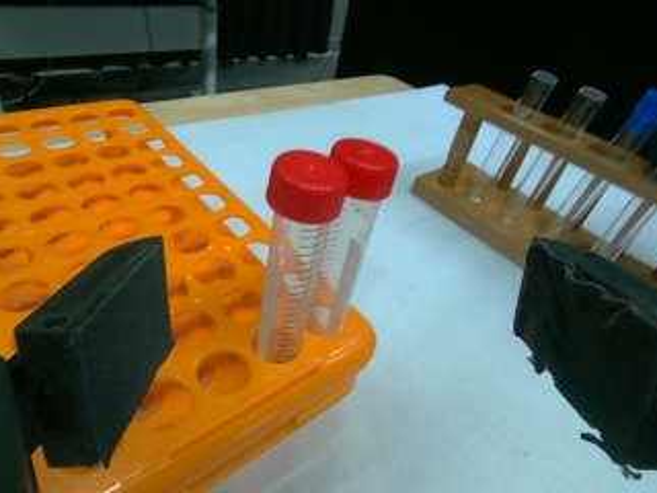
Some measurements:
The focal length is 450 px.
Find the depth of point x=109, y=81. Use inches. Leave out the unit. 73.3
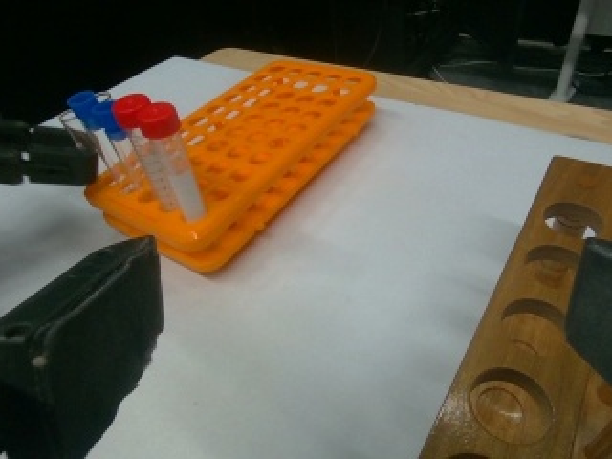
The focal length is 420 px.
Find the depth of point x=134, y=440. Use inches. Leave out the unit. 8.5
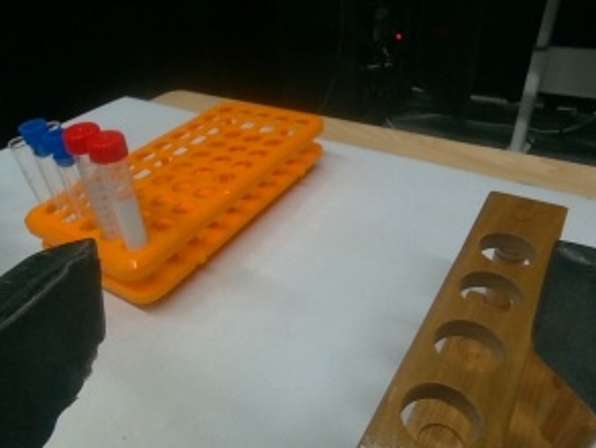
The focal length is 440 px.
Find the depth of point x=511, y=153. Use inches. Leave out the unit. 18.8
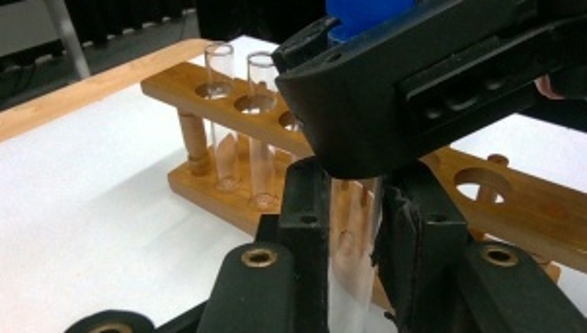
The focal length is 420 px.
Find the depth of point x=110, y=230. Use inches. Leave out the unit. 10.9
